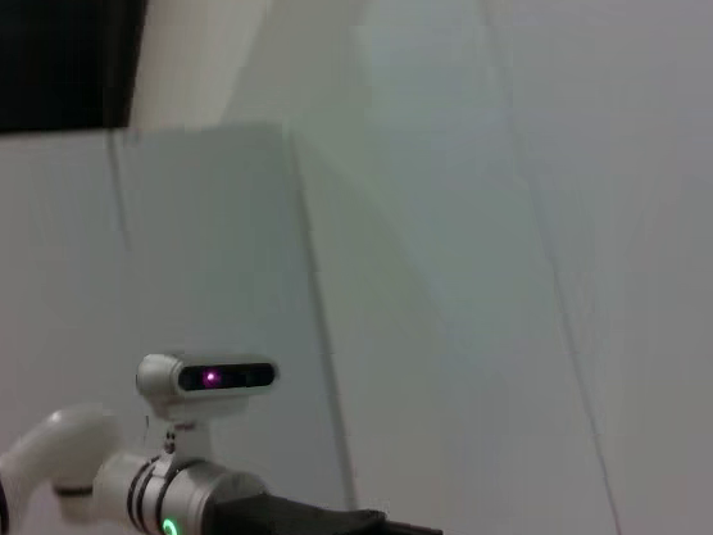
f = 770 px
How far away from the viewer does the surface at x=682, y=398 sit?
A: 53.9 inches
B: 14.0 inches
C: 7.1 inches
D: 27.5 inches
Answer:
D
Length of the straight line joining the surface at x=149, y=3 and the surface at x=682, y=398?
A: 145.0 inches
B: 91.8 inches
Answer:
B
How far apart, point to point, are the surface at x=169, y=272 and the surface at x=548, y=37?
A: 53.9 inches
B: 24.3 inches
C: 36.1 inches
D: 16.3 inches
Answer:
C
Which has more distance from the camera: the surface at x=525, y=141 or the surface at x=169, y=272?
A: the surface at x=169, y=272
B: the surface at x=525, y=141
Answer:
A
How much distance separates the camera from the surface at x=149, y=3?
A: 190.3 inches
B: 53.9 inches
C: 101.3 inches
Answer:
C
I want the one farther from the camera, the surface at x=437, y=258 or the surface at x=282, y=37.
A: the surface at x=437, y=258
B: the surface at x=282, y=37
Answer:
B
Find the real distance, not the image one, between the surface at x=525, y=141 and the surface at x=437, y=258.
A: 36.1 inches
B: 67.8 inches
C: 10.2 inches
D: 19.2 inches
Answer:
C
